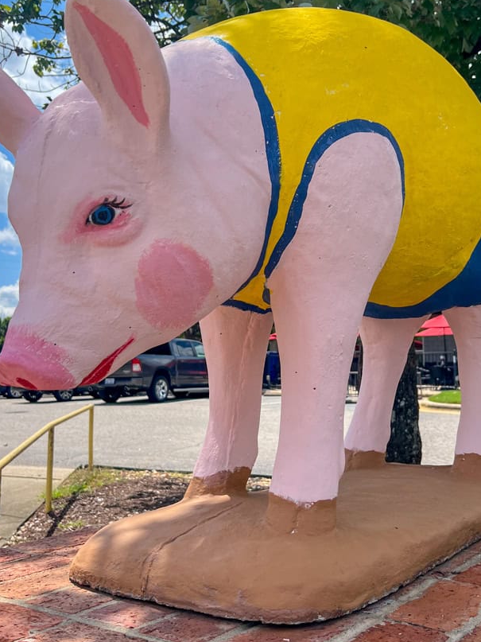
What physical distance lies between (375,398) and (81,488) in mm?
4412

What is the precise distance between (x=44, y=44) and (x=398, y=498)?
18.8ft

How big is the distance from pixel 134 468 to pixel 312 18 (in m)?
6.28

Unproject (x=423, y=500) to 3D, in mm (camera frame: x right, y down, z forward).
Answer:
(586, 576, 2273)

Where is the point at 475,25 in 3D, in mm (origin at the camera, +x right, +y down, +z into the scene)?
(1415, -1785, 4242)

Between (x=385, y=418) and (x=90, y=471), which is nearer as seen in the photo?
(x=385, y=418)

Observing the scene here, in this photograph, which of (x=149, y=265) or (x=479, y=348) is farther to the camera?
(x=479, y=348)

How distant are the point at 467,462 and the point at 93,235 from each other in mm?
1716

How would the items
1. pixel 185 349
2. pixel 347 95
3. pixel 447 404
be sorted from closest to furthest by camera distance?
pixel 347 95 → pixel 447 404 → pixel 185 349

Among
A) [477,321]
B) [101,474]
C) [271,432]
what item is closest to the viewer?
[477,321]

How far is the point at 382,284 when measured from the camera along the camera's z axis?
2232 mm

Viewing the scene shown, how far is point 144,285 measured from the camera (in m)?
1.70

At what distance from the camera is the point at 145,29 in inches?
61.6

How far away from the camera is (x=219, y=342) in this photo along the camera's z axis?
7.82 feet

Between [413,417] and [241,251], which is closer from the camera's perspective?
[241,251]

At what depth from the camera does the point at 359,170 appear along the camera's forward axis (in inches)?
74.5

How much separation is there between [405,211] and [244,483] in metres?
1.05

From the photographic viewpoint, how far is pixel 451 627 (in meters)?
1.59

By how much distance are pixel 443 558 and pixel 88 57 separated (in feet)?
5.43

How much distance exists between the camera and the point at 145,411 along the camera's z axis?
14.5 metres

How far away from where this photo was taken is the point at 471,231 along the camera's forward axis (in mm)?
2270

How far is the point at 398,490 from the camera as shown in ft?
7.84

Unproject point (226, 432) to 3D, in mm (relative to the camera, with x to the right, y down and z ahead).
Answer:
(-48, 377, 2409)
